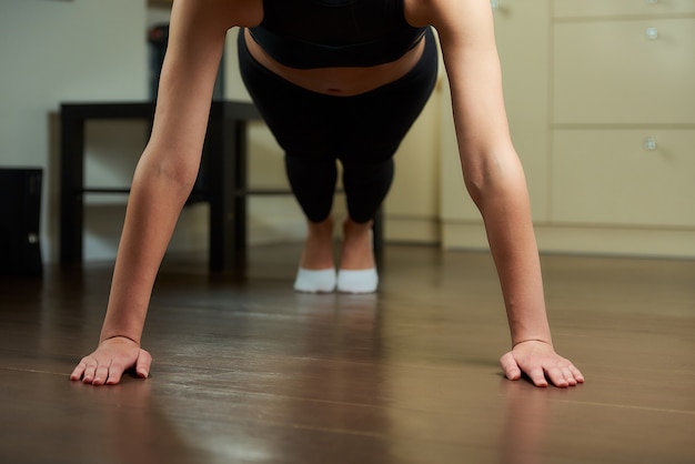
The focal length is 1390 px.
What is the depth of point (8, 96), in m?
3.643
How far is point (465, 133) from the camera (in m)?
2.137
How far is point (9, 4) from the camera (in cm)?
363.3
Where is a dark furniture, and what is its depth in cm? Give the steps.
Location: (207, 188)
Edge pixels: (60, 159), (380, 212)
Size in pixels = sqrt((380 - 60)^2 + (212 - 159)^2) = 324 px
Real size: about 84.0 cm
Distance = focal length * real size / size in pixels = 1390 * 84.0 / 324 = 360.4 cm
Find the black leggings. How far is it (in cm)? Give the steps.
Location: (340, 131)
Edge pixels: (273, 133), (409, 129)
Size in pixels = sqrt((409 - 273)^2 + (133 - 129)^2) = 136 px
Real size: about 27.2 cm
Distance = focal length * real size / size in pixels = 1390 * 27.2 / 136 = 278.0 cm
